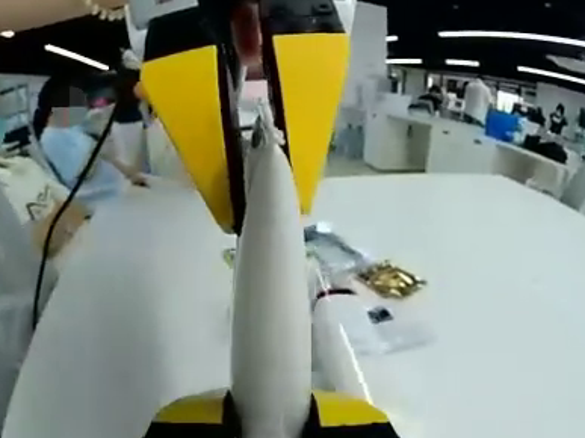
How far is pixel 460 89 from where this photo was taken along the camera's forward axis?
4.524 meters

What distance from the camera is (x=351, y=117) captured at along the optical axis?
4.233 meters

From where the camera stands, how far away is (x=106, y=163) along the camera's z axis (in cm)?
145.5

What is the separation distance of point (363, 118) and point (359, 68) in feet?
3.185

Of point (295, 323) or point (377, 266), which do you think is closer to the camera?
point (295, 323)

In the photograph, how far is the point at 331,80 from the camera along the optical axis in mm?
78

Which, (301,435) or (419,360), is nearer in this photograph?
(301,435)

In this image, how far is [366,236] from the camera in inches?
17.67

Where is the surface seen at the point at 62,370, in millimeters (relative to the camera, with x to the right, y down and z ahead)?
(-192, 123, 195)

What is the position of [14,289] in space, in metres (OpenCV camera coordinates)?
(-0.307, 0.068, 0.249)

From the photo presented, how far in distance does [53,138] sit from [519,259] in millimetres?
1755

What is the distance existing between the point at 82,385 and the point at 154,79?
23.5 centimetres

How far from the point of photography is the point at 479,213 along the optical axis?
0.565 metres

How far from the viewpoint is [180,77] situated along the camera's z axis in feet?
0.261

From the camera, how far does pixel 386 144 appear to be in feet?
12.034

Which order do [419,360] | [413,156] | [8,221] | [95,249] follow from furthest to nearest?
[413,156] > [95,249] > [8,221] > [419,360]

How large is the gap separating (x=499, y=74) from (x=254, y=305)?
19.276ft

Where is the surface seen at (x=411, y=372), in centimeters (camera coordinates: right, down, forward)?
(9.7, 11.9, 22.0)

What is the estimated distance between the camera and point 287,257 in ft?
0.267

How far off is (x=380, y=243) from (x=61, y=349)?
40.1cm

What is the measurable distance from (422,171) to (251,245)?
4123mm

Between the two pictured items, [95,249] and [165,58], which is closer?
[165,58]

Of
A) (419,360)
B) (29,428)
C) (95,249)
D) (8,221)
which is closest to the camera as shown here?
(29,428)
